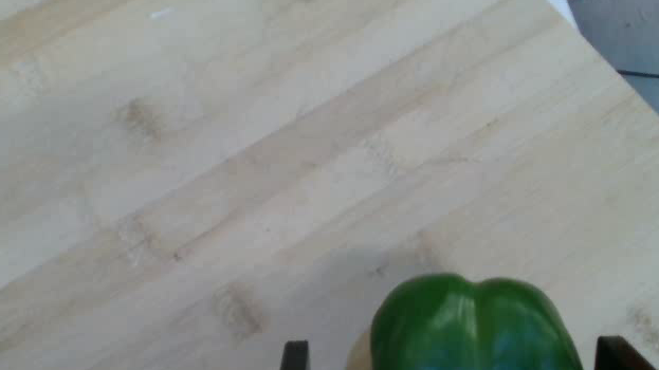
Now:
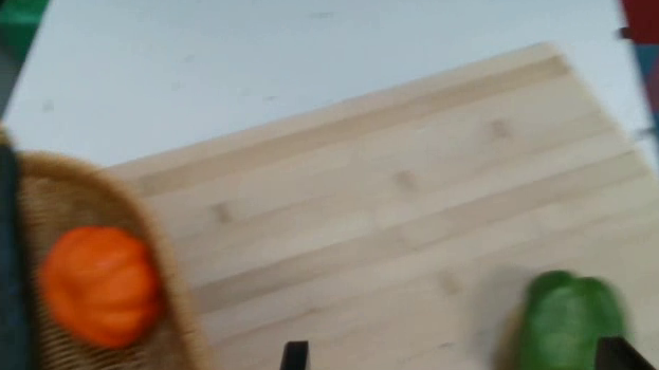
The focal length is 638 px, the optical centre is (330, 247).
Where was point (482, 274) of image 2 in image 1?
[302, 279]
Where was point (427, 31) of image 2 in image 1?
out of view
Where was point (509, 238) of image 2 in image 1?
[339, 199]
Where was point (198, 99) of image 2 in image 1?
out of view
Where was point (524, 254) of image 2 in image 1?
[369, 225]
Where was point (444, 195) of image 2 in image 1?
[216, 136]
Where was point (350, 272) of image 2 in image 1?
[55, 328]
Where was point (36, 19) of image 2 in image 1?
out of view
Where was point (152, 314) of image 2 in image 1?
out of view
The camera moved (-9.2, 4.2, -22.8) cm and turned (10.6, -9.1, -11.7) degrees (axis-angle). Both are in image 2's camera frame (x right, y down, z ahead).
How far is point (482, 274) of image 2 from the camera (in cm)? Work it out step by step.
In image 1: (302, 279)
Lens distortion: small
With the camera's turn undone = (302, 279) rotated by (-10.6, 9.1, 11.7) degrees = (385, 404)
Parallax in y = 404 − 274 = 130 px
Pixels from centre = 404 − 247 = 157 px
Depth = (focal length × move down − pixels from centre × move ahead) ÷ parallax = (638 × 4.2 − 157 × (-22.8)) ÷ 130 = (2679.6 − (-3579.6)) ÷ 130 = 6259.2 ÷ 130 = 48.1 cm
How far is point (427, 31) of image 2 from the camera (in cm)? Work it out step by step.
In image 1: out of view, so can't triangulate
Depth by eye ≈ 63.7 cm
